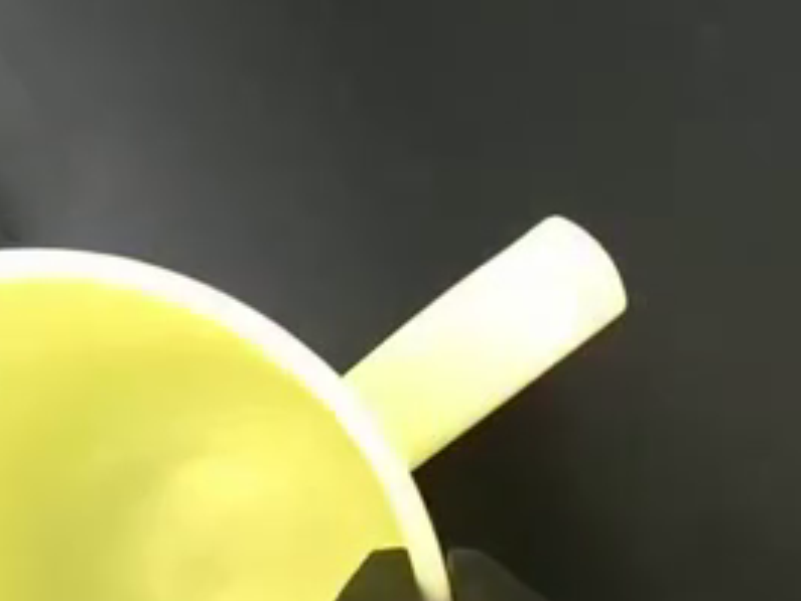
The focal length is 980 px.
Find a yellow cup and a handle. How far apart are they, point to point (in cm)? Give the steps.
Yellow cup: pixel (37, 493), depth: about 14.2 cm
Handle: pixel (533, 303), depth: about 12.9 cm
Gap in the image plane: about 7.4 cm
Depth gap = 14.2 - 12.9 = 1.3 cm
Total distance = sqrt(gap in the image plane^2 + depth gap^2) = sqrt(7.4^2 + 1.3^2) = 7.5 cm
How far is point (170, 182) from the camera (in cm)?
21.0
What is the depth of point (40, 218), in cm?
21.6
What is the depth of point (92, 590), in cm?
15.0
